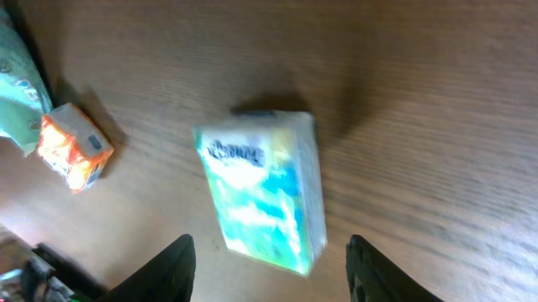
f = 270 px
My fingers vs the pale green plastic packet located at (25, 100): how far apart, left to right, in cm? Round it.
20 cm left or so.
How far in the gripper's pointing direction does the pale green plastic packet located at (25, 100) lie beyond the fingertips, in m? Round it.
0.15 m from the fingertips.
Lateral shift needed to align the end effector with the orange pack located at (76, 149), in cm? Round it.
15 cm left to line up with the orange pack located at (76, 149).
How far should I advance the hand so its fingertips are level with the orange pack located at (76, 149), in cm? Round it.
The orange pack located at (76, 149): 12 cm.
